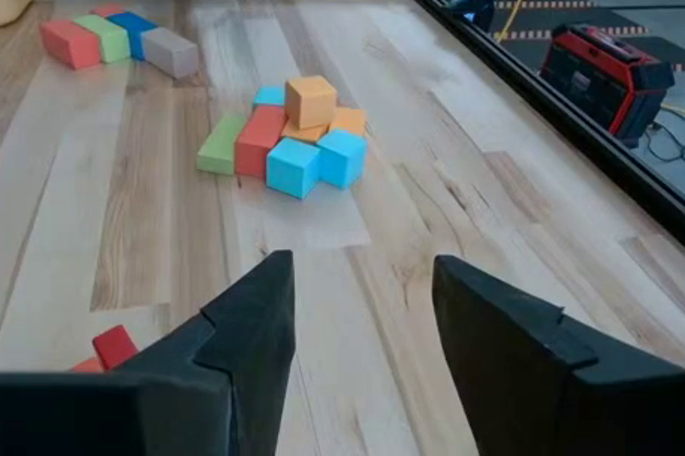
### Tell me the width of the teal-blue block at column 292, row 157 in the real world.
(1) 14.1cm
(2) 3.9cm
(3) 7.4cm
(4) 26.7cm
2

### The teal-blue block at column 292, row 157 vs the green block at column 112, row 35, which is nearer the lens?
(1) the teal-blue block
(2) the green block
1

### Tell me the distance from the viewpoint to the red block at column 259, row 136.
(1) 36.2cm
(2) 57.6cm
1

